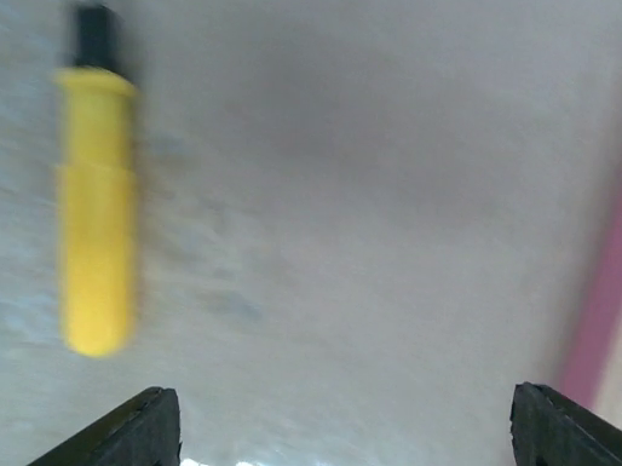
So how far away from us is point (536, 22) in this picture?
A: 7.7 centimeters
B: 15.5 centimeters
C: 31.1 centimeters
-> B
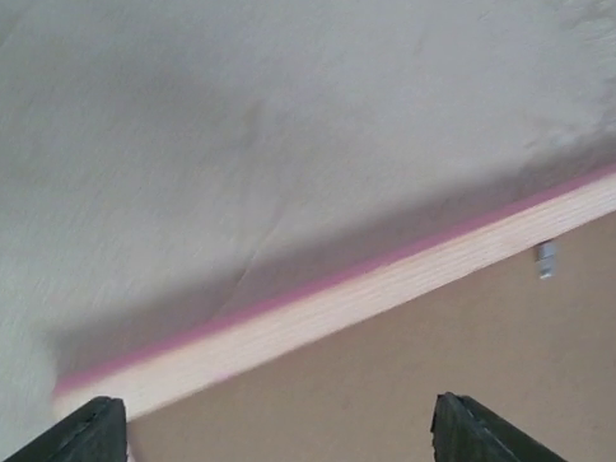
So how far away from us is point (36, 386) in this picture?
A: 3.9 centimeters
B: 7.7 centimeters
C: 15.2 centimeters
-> C
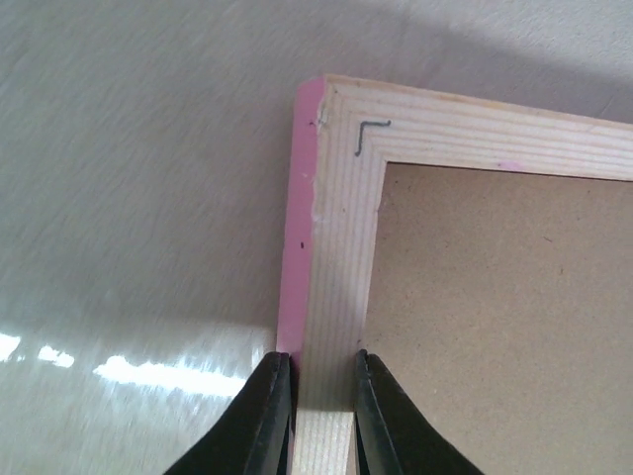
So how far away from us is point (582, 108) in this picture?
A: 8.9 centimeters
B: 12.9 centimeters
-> B
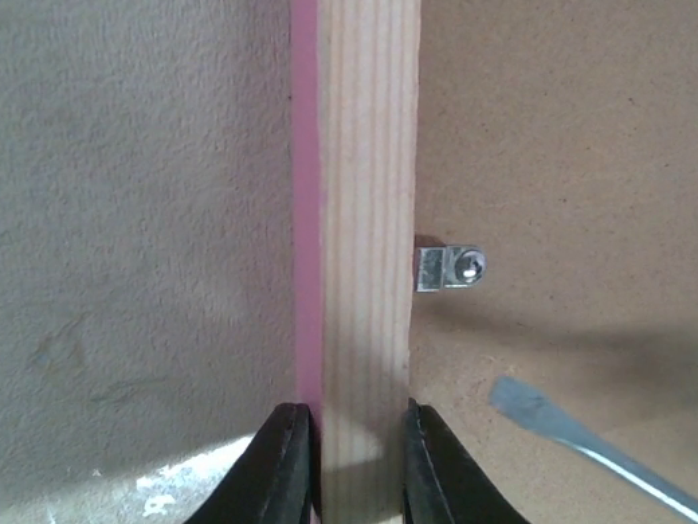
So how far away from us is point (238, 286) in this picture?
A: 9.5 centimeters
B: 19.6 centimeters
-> A
